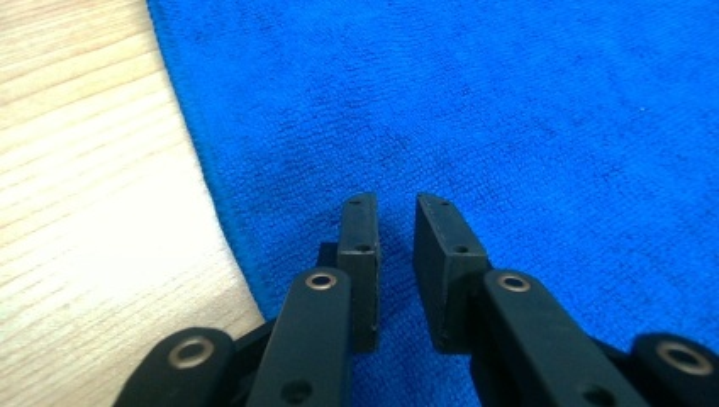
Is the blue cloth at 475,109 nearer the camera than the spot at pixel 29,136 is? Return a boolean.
false

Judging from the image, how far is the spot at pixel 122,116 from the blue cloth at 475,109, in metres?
0.147 metres or so.

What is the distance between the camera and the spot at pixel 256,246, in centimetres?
The spot at pixel 256,246 sits about 11.4 centimetres away.

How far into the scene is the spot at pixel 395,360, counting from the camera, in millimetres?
About 106 millimetres from the camera.

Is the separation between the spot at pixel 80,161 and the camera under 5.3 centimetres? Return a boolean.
false

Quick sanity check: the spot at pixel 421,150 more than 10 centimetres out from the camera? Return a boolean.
true

